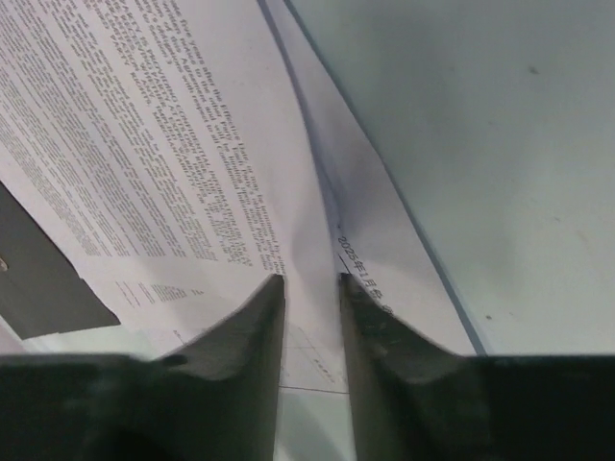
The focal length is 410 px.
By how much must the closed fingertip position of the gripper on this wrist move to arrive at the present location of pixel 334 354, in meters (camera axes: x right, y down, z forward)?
(0.012, 0.045, 0.060)

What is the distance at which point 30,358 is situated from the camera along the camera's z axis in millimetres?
34

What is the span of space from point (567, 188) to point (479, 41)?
0.141 ft

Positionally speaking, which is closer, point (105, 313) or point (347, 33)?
point (347, 33)

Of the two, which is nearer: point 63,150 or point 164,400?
point 164,400

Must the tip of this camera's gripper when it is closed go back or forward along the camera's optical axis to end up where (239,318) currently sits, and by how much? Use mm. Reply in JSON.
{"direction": "back", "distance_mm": 50}

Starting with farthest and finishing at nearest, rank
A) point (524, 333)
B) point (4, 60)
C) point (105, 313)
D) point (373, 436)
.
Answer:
point (105, 313) > point (4, 60) > point (524, 333) > point (373, 436)

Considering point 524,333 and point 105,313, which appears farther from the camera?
point 105,313

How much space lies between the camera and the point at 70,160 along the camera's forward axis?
24.9cm

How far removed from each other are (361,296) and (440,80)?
61 millimetres

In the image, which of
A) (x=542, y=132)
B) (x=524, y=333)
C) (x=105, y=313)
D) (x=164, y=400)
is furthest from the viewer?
(x=105, y=313)

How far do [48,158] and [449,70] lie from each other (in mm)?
258

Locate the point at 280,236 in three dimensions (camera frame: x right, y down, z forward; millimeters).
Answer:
(-12, 3, 178)

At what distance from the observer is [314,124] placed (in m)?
0.135

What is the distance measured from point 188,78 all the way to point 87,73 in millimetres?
67

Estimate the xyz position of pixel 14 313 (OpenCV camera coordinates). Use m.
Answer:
(-0.469, 0.133, 0.664)

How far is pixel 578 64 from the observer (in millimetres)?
88

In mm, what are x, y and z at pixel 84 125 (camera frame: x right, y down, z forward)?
(-117, -55, 217)

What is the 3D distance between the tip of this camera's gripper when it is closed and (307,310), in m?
0.055

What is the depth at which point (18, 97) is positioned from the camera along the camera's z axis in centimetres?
24.0

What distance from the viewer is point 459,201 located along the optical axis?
0.121 metres

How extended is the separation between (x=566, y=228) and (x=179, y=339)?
0.285 meters

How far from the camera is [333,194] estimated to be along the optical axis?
0.485ft

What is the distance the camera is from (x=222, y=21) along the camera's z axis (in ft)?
0.434

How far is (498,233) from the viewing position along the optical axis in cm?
12.1

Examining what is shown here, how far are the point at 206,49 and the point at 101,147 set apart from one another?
10.9 cm

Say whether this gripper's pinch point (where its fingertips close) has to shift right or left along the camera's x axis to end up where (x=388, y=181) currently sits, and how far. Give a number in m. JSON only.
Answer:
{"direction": "right", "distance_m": 0.024}
